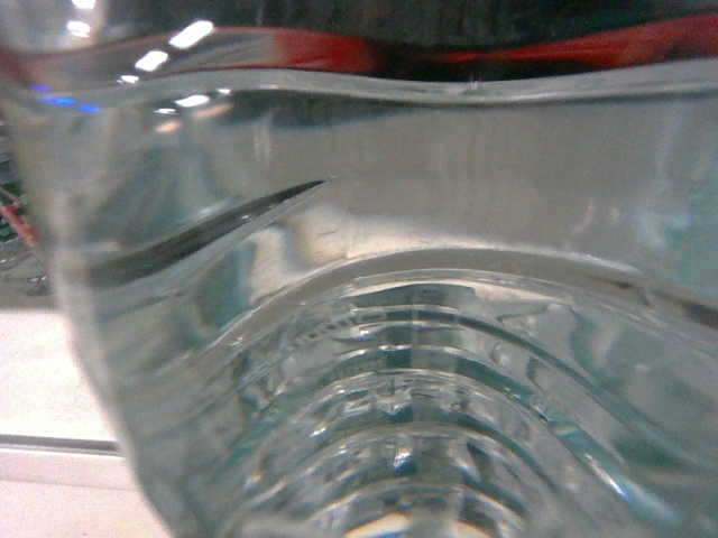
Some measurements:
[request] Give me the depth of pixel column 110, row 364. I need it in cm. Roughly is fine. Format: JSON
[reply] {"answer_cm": 24}
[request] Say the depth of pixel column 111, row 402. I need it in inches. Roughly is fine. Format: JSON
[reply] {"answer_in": 9}
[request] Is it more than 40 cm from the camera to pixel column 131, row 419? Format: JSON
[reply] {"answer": false}
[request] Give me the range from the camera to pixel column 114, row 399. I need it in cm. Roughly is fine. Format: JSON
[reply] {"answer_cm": 23}
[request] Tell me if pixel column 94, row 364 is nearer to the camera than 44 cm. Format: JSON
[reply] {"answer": true}
